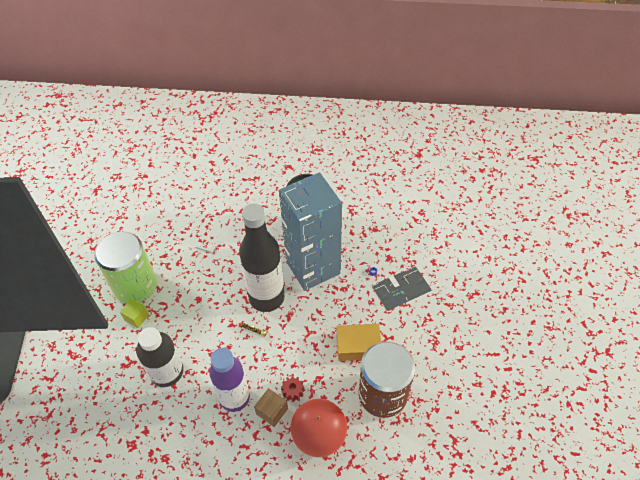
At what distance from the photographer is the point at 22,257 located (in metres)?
0.799

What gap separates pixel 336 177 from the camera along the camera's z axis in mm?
1227

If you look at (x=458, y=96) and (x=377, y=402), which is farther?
(x=458, y=96)

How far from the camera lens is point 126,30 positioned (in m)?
1.286

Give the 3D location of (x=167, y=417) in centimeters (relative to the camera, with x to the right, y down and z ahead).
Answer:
(-22.6, 26.3, 96.9)

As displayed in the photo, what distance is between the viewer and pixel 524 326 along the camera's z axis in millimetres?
1046

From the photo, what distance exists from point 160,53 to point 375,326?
0.724 meters

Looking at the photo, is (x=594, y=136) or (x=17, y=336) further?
(x=594, y=136)

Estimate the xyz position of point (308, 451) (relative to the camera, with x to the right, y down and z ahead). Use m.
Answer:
(-0.016, 0.288, 0.892)

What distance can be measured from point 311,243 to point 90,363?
1.292 feet

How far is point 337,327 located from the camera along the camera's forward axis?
1.018m

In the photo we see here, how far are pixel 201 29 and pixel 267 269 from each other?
0.564 m

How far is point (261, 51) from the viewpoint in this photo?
4.259 ft

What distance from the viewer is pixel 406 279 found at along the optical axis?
3.601 feet

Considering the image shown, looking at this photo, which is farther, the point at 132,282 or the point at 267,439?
the point at 132,282

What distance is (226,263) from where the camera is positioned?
112.1 centimetres

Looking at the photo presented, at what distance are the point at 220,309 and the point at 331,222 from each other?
0.817 feet
